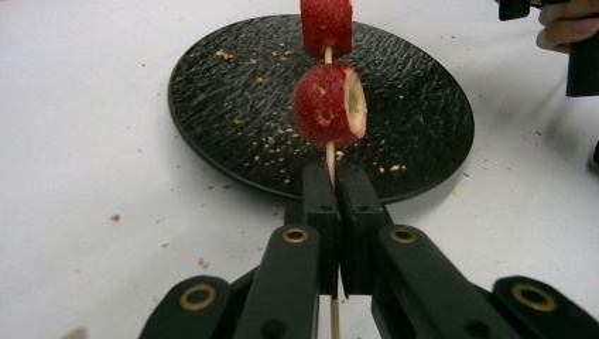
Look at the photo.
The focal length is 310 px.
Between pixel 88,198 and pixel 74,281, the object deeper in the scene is pixel 88,198.
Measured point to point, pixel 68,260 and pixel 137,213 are 3.5 centimetres apart.
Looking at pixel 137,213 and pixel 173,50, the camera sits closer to pixel 137,213.
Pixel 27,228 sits 15.0 centimetres from the camera.
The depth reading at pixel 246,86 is 22.4 centimetres.
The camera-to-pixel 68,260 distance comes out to 14.2 centimetres.
